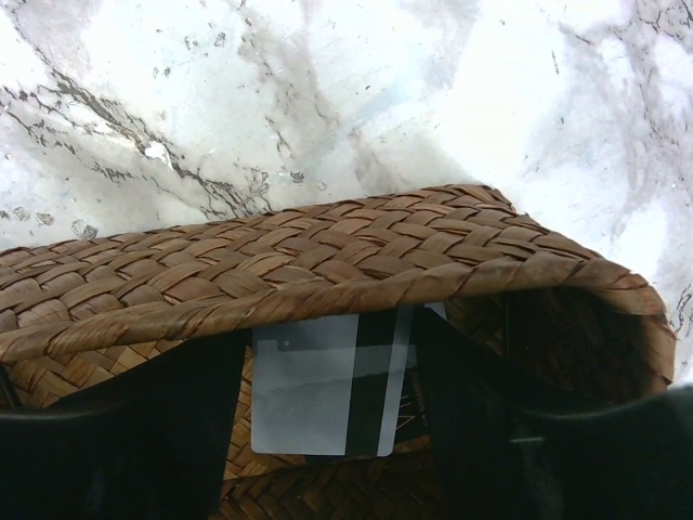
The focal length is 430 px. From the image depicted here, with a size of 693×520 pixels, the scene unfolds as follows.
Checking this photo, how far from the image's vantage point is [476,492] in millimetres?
84

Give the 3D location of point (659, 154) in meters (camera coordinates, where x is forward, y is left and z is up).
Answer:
(0.141, -0.105, 0.037)

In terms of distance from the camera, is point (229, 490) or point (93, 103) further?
point (229, 490)

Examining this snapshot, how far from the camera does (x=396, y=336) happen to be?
5.78 inches

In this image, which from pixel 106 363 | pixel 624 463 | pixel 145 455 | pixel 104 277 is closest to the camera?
pixel 624 463

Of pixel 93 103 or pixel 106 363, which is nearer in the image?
pixel 93 103

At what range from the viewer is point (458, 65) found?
129 mm

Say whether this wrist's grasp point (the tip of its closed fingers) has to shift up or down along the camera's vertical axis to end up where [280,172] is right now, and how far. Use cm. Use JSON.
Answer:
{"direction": "up", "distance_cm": 4.9}

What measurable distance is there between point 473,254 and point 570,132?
0.09 metres

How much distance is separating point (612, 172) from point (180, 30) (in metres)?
0.14

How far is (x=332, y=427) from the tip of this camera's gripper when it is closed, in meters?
0.04

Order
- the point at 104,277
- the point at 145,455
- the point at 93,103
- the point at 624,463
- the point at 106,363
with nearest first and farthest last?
the point at 624,463, the point at 145,455, the point at 104,277, the point at 93,103, the point at 106,363

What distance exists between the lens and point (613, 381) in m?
0.09

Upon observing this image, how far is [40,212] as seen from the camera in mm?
138

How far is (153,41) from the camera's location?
0.405ft

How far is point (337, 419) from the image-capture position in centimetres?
15.7

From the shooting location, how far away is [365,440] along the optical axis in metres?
0.16

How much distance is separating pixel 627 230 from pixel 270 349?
0.437 ft

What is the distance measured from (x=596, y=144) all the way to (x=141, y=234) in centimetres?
15.2

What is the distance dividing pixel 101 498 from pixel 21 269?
0.266 feet

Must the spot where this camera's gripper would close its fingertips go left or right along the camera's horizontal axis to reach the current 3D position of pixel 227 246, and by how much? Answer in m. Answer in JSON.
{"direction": "left", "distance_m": 0.025}

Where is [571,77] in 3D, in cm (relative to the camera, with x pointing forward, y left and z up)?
(13.2, -7.0, 5.8)

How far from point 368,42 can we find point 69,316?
107 mm

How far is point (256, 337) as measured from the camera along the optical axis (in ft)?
0.48

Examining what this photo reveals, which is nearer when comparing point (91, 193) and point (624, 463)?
point (624, 463)

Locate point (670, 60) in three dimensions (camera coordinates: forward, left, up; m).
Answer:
(0.132, -0.101, 0.064)

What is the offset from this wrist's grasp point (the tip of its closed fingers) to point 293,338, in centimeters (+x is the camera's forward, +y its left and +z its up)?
(-0.4, 1.3, -0.6)
